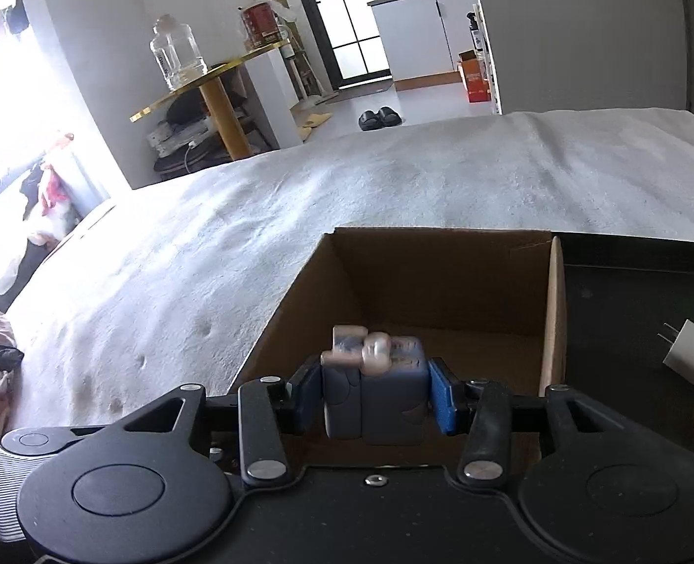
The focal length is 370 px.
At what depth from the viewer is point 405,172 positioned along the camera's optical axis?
0.495 m

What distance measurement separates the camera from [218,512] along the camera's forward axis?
1.79 inches

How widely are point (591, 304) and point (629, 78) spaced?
1.401 meters

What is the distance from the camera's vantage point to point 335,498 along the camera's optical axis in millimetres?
51

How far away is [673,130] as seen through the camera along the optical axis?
34.1 cm

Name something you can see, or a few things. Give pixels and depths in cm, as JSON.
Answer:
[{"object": "open brown cardboard box", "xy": [445, 286], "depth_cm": 22.4}, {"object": "blue-grey block toy", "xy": [374, 394], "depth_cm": 11.5}]

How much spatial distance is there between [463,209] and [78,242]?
3.537 ft

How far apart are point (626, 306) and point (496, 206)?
0.193 m

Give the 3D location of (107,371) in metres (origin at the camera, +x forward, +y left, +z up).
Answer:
(0.375, 0.299, -0.111)

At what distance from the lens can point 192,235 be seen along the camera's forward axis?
57.1 centimetres

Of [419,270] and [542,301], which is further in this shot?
[419,270]

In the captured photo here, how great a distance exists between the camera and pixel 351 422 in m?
0.117

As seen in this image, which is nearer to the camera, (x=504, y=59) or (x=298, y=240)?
(x=298, y=240)

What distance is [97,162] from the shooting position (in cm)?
138.3

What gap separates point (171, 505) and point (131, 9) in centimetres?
200.2

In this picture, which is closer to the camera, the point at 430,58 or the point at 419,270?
the point at 419,270

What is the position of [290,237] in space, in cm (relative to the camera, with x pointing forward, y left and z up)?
(45.3, 7.0, 5.6)

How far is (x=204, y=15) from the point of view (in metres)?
1.425
